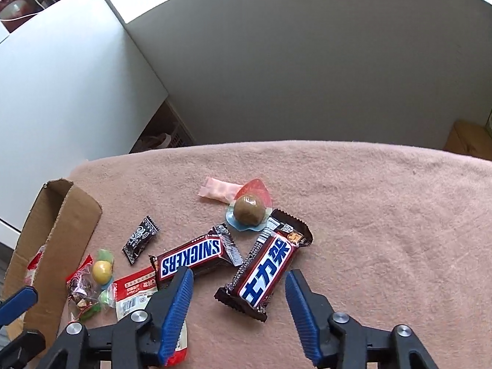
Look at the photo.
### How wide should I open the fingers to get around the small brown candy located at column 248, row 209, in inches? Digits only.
1.0

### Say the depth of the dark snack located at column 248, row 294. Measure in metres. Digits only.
0.144

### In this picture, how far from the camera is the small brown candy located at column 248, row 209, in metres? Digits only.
0.180

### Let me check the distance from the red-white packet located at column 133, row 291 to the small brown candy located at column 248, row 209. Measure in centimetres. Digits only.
13.5

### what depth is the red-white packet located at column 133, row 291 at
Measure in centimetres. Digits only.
19.7

